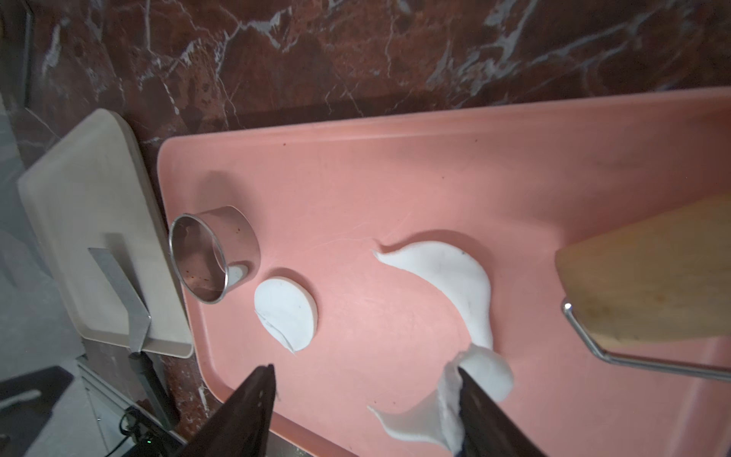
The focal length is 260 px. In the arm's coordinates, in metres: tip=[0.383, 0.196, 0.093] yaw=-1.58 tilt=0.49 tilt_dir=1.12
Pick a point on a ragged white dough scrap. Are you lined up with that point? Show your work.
Ragged white dough scrap: at (435, 261)
Going straight down, the gripper lands at: (413, 282)
Gap right in the picture ≈ 0.013 m
Gap up in the picture ≈ 0.017 m
Picture right, in the arm's axes = (cos(yaw), sin(yaw)) = (cos(-1.58), sin(-1.58)) = (-0.009, -1.000)
Picture up, in the arm's axes = (-sin(yaw), cos(yaw)) = (1.000, -0.009)
Move = gap right × picture right + gap up × picture up = 0.013 × (-0.009, -1.000) + 0.017 × (1.000, -0.009) = (0.017, -0.013) m
New position = tip + move = (0.383, 0.196) + (0.017, -0.013) = (0.400, 0.183) m
Distance to move = √(0.017² + (-0.013)²) = 0.021 m
Lined up (within 0.02 m)? 0.021 ≥ 0.02, so no
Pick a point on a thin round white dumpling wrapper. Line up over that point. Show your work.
Thin round white dumpling wrapper: at (285, 307)
Going straight down, the gripper lands at: (413, 282)
Gap right in the picture ≈ -0.105 m
Gap up in the picture ≈ -0.041 m
Picture right, in the arm's axes = (cos(yaw), sin(yaw)) = (cos(-1.58), sin(-1.58)) = (-0.009, -1.000)
Picture up, in the arm's axes = (-sin(yaw), cos(yaw)) = (1.000, -0.009)
Move = gap right × picture right + gap up × picture up = -0.105 × (-0.009, -1.000) + (-0.041) × (1.000, -0.009) = (-0.040, 0.105) m
New position = tip + move = (0.383, 0.196) + (-0.040, 0.105) = (0.343, 0.301) m
Distance to move = √((-0.040)² + 0.105²) = 0.112 m
Already lined up (within 0.02 m)? 0.112 ≥ 0.02, so no
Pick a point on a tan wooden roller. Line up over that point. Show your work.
Tan wooden roller: at (645, 278)
Going straight down, the gripper lands at: (413, 282)
Gap right in the picture ≈ 0.086 m
Gap up in the picture ≈ 0.037 m
Picture right, in the arm's axes = (cos(yaw), sin(yaw)) = (cos(-1.58), sin(-1.58)) = (-0.009, -1.000)
Picture up, in the arm's axes = (-sin(yaw), cos(yaw)) = (1.000, -0.009)
Move = gap right × picture right + gap up × picture up = 0.086 × (-0.009, -1.000) + 0.037 × (1.000, -0.009) = (0.036, -0.086) m
New position = tip + move = (0.383, 0.196) + (0.036, -0.086) = (0.419, 0.110) m
Distance to move = √(0.036² + (-0.086)²) = 0.093 m
Already lined up (within 0.02 m)? 0.093 ≥ 0.02, so no
